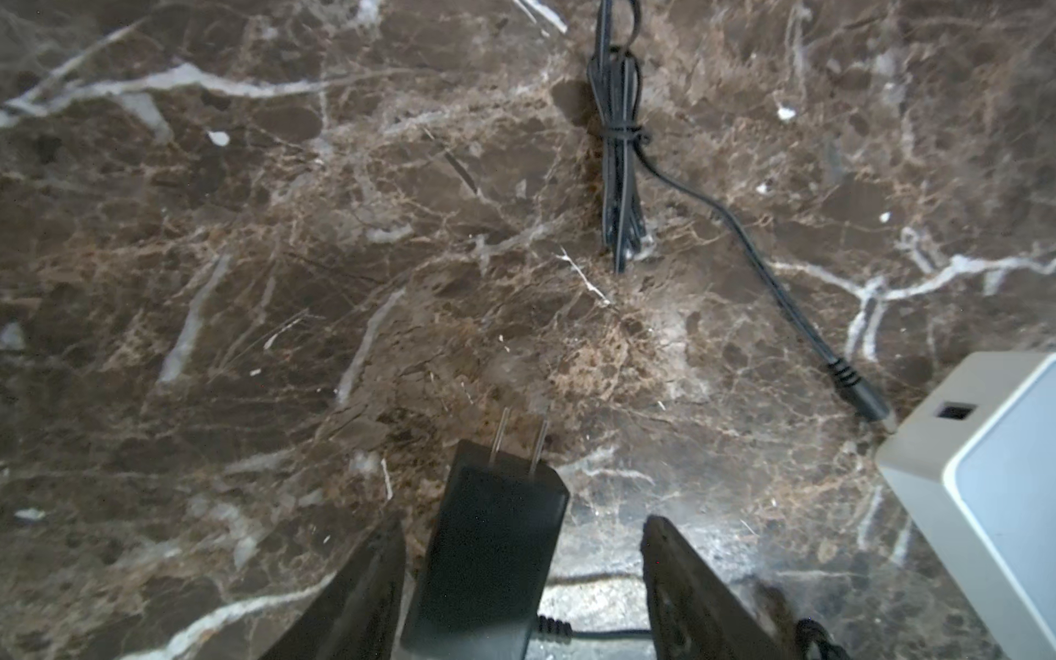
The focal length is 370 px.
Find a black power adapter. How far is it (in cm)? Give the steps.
Location: (482, 581)
Opposite edges: (435, 523), (551, 557)
Apparent span = √((551 - 435)² + (557 - 523)²) = 121 px
Actual span ≈ 3.4 cm
Depth = focal length · actual span / apparent span = 370 · 3.4 / 121 = 10.4 cm
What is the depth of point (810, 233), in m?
0.15
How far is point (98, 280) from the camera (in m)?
0.12
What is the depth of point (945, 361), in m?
0.15
